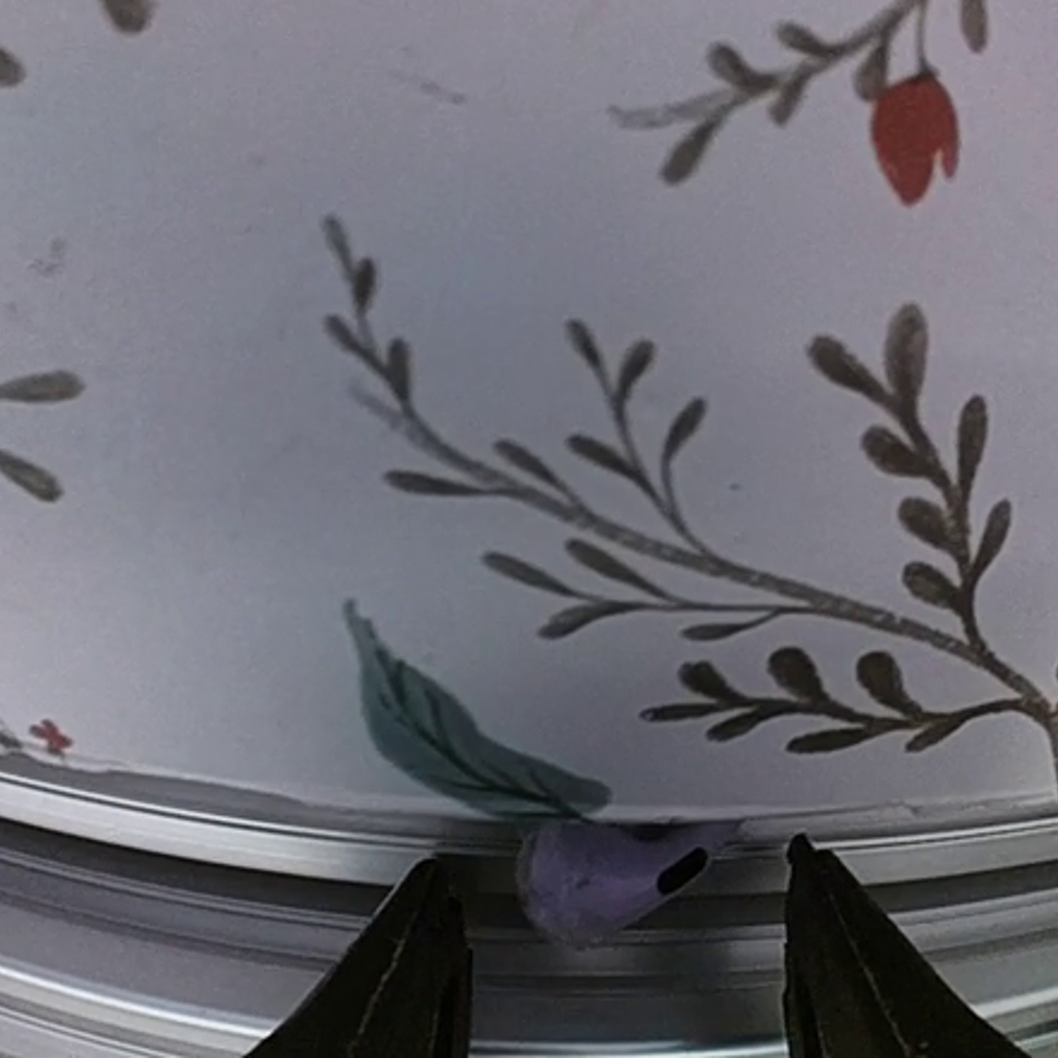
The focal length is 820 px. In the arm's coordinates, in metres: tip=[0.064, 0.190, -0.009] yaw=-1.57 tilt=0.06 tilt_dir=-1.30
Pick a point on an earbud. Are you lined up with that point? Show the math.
Earbud: at (605, 876)
Spot straight below the gripper: (623, 895)
Gap right in the image ≈ -0.002 m
Gap up in the image ≈ 0.012 m
Image right, in the arm's axes = (cos(yaw), sin(yaw)) = (cos(-1.57), sin(-1.57)) = (0.001, -1.000)
Image up, in the arm's axes = (-sin(yaw), cos(yaw)) = (1.000, 0.001)
Move = gap right * image right + gap up * image up = -0.002 * (0.001, -1.000) + 0.012 * (1.000, 0.001) = (0.012, 0.002) m
Goal = tip + move = (0.064, 0.190) + (0.012, 0.002) = (0.076, 0.192) m
Length of the move = sqrt(0.012^2 + 0.002^2) = 0.012 m
Lined up (within 0.02 m)? 0.012 < 0.02, so yes
